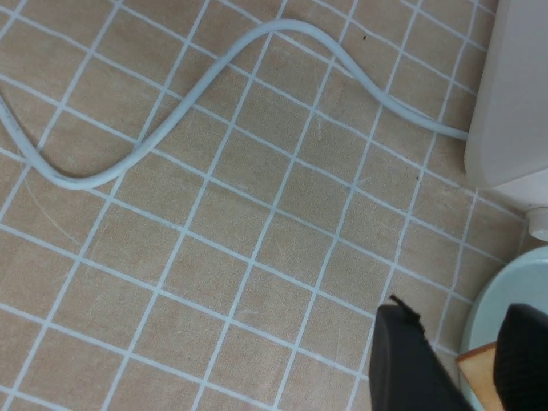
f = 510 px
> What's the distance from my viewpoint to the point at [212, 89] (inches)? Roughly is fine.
Approximately 14 in
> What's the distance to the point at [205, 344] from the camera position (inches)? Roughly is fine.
Approximately 12 in
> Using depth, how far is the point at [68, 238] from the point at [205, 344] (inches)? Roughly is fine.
Approximately 4 in
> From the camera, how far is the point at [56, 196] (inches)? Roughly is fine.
Approximately 12 in
